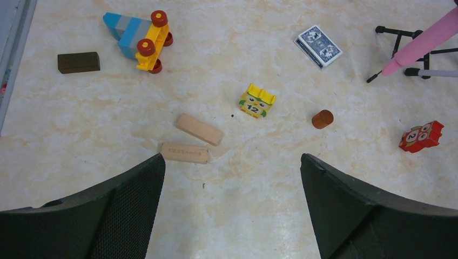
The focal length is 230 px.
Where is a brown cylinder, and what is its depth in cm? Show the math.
Pixel: (323, 118)
Edges: (313, 124), (332, 113)
Apparent span = sqrt((332 - 313)**2 + (124 - 113)**2) = 22 px
Physical span ~ 3.8 cm
Distance from the camera = focal length * physical span / apparent span = 230 * 3.8 / 22 = 39.7 cm
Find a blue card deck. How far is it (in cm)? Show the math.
Pixel: (320, 48)
Edges: (303, 32), (332, 61)
Apparent span = sqrt((332 - 303)**2 + (61 - 32)**2) = 41 px
Physical span ~ 8.9 cm
Distance from the camera = focal length * physical span / apparent span = 230 * 8.9 / 41 = 49.9 cm
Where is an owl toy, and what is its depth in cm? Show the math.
Pixel: (256, 101)
Edges: (243, 94), (269, 109)
Apparent span = sqrt((269 - 243)**2 + (109 - 94)**2) = 30 px
Physical span ~ 5.0 cm
Distance from the camera = focal length * physical span / apparent span = 230 * 5.0 / 30 = 38.3 cm
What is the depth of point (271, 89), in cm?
46.2
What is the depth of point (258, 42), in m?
0.495
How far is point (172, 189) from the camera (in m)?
0.365
